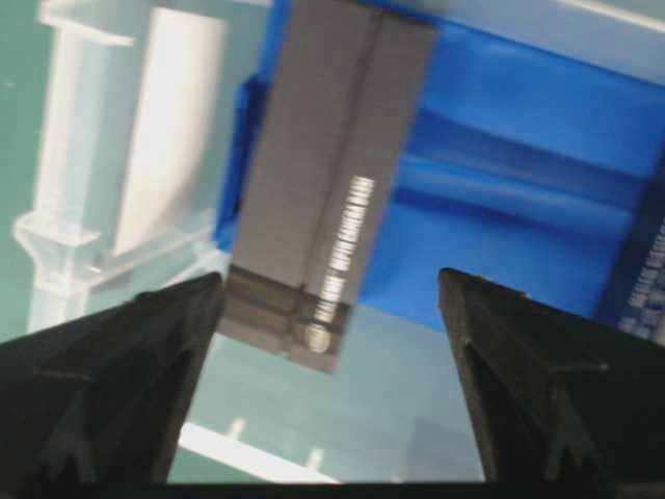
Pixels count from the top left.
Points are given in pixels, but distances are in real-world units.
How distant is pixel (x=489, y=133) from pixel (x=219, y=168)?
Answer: 0.133 meters
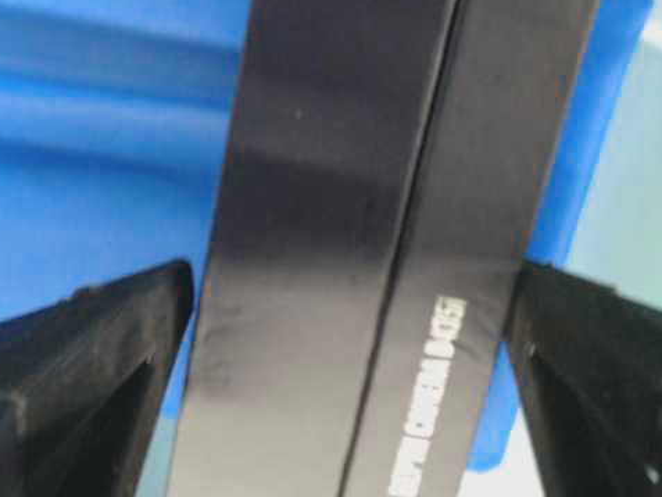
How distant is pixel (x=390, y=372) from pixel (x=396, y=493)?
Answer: 0.024 meters
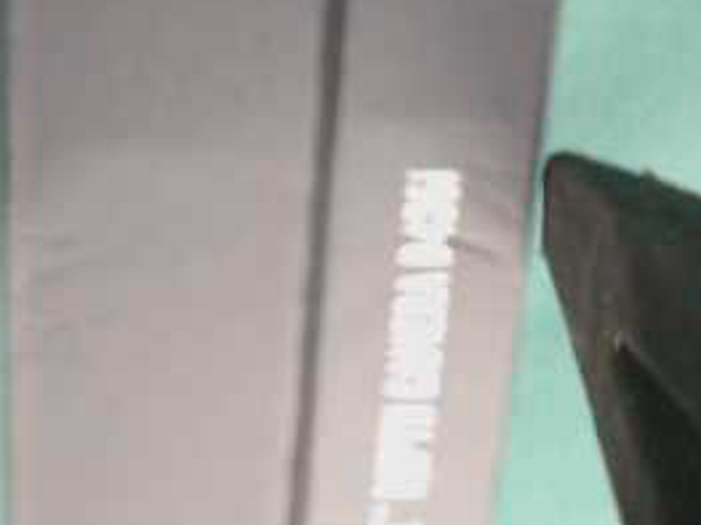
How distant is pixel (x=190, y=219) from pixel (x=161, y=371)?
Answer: 0.018 meters
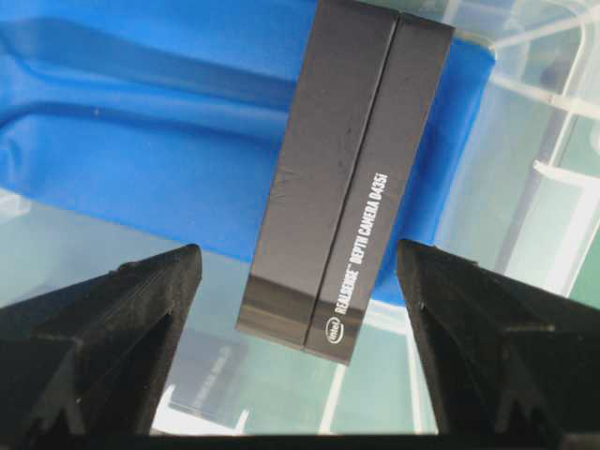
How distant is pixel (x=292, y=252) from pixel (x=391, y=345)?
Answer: 0.120 meters
